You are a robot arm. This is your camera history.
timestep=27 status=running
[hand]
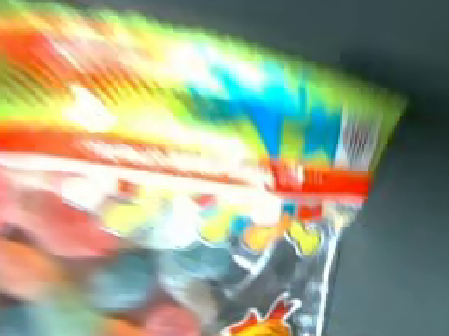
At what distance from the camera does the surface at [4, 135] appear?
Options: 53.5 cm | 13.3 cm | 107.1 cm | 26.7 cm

13.3 cm

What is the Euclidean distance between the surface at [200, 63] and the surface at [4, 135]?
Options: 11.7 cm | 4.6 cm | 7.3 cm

4.6 cm

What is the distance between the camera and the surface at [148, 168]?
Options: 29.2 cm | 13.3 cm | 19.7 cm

13.3 cm

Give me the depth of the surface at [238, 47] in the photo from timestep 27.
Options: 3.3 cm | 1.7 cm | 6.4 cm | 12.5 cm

12.5 cm

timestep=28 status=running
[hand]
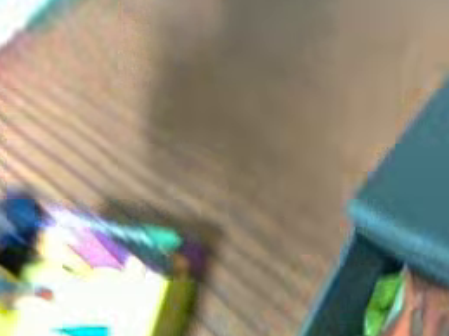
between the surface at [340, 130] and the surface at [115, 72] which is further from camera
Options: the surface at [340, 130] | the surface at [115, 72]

the surface at [115, 72]

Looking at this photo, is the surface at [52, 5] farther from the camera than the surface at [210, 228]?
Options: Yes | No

Yes

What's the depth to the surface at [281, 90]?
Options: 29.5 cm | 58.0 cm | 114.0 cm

29.5 cm

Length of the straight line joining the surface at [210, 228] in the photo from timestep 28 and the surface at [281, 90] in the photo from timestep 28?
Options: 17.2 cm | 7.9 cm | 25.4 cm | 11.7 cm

7.9 cm

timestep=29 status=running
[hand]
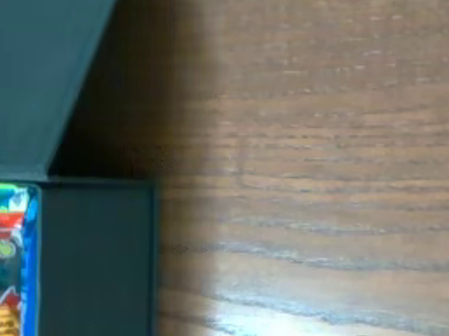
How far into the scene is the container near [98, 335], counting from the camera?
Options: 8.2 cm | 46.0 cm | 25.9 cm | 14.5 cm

25.9 cm

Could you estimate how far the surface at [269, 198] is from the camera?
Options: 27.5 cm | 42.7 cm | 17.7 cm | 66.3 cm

27.5 cm

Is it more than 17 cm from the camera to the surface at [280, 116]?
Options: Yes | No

Yes

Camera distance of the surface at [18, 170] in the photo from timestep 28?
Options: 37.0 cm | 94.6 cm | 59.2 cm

37.0 cm

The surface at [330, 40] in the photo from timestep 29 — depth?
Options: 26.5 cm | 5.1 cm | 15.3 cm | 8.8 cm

26.5 cm

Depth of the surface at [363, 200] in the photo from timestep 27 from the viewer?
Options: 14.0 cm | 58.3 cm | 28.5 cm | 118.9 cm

14.0 cm

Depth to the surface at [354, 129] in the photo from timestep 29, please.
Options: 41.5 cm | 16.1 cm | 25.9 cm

25.9 cm

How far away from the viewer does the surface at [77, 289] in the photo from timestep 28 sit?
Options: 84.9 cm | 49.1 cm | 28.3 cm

28.3 cm

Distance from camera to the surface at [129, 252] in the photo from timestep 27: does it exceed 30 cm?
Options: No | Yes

No

